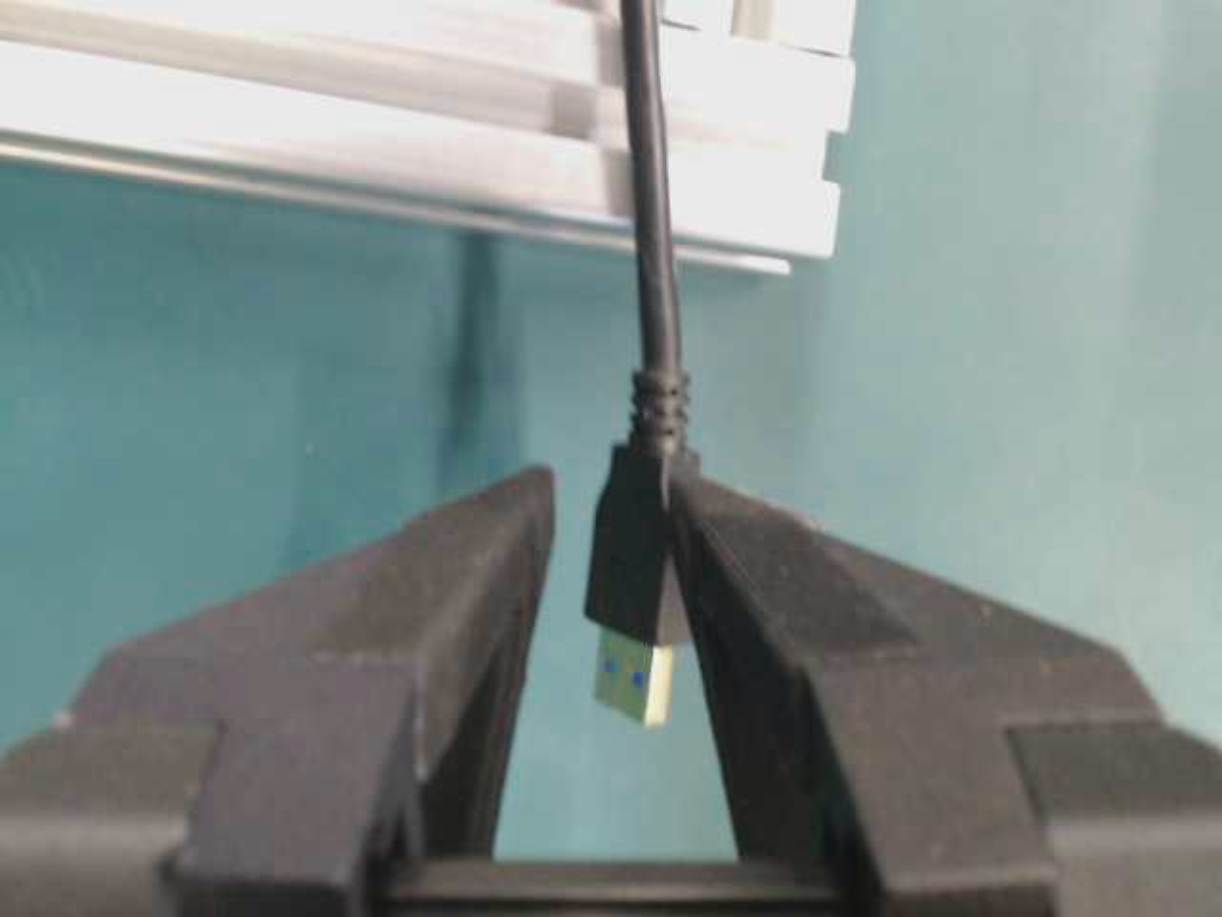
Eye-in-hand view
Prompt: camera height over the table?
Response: 19.6 centimetres

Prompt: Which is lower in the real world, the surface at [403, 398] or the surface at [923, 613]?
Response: the surface at [403, 398]

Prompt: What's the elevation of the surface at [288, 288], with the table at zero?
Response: 0.0 centimetres

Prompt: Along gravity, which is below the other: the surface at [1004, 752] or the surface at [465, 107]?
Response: the surface at [465, 107]

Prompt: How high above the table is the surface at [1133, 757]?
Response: 14.3 centimetres

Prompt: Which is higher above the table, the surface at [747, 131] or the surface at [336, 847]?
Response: the surface at [336, 847]

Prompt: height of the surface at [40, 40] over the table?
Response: 2.0 centimetres

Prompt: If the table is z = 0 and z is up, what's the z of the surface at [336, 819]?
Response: 13.9 centimetres

